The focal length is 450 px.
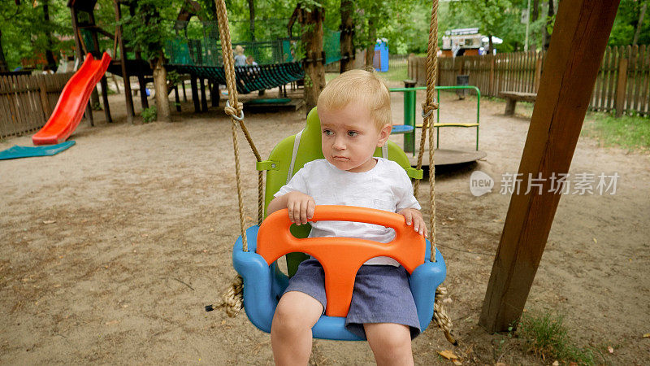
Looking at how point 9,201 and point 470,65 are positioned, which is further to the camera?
point 470,65

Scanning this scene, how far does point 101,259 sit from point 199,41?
24.6 ft

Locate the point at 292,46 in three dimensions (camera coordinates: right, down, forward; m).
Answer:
(-0.71, -3.02, 10.02)

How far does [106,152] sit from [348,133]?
7.05 metres

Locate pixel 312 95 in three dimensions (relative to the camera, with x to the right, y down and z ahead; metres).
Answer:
(-0.29, -2.02, 10.46)

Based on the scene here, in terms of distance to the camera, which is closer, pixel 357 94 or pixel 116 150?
pixel 357 94

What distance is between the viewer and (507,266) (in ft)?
7.84

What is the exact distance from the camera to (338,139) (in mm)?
1619

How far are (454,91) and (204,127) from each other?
10.0 metres

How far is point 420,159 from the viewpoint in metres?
1.87

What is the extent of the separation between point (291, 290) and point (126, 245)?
2680mm

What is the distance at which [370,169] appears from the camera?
1822 mm

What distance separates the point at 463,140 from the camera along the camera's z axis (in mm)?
7812

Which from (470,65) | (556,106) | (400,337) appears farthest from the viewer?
(470,65)

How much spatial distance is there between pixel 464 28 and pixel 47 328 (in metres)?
36.4

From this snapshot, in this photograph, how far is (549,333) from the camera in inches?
92.3

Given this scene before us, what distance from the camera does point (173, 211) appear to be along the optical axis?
179 inches

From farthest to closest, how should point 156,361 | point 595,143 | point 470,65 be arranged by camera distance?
point 470,65 > point 595,143 > point 156,361

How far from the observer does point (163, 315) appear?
108 inches

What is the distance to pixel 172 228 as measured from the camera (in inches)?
161

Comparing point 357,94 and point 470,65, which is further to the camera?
point 470,65

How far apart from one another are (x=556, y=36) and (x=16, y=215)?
16.4ft

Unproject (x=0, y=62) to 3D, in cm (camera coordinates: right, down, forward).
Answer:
(-1065, -396, 1481)
